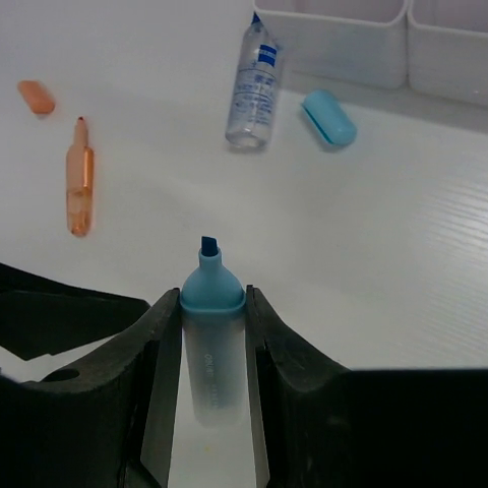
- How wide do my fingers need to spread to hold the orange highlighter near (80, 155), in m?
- 0.026 metres
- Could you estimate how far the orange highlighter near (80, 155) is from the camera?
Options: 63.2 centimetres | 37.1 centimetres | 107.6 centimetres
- 37.1 centimetres
